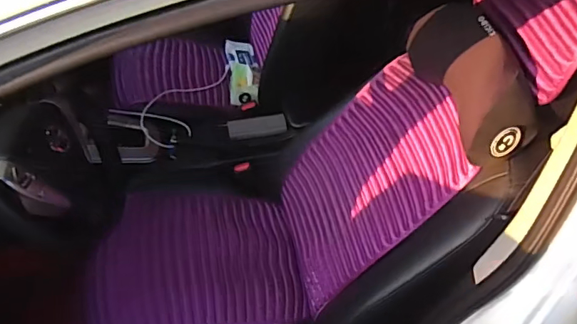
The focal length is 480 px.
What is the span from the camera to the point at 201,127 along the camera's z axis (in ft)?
4.431

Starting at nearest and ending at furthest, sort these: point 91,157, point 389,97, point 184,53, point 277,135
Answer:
point 91,157
point 389,97
point 277,135
point 184,53

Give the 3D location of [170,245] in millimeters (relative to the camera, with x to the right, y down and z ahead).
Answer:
(-270, 193, 1102)

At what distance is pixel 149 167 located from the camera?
121.4cm

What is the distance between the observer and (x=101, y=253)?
1017 millimetres

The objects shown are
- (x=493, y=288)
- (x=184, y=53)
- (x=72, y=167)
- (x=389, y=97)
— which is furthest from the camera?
(x=184, y=53)

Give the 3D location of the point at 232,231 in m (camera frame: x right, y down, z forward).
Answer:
(-0.137, 0.172, 1.181)

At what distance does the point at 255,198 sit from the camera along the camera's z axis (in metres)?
1.261

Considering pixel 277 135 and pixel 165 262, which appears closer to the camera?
pixel 165 262

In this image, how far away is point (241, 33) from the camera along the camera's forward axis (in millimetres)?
1759

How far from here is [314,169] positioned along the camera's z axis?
1154 millimetres

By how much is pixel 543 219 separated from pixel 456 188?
0.862ft

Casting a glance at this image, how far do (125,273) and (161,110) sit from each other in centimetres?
50.5

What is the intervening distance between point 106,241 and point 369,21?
33.99 inches

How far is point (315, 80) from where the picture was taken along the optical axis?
134.6 cm

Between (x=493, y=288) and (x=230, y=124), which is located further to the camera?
(x=230, y=124)

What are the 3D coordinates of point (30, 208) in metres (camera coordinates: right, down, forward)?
(-0.373, 0.068, 0.701)

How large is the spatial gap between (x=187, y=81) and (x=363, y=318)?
3.096 ft

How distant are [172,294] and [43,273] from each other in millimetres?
262

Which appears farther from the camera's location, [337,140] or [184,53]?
[184,53]

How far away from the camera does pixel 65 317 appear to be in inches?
40.39

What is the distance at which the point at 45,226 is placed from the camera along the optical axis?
75.7cm

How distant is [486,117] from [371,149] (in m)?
0.373
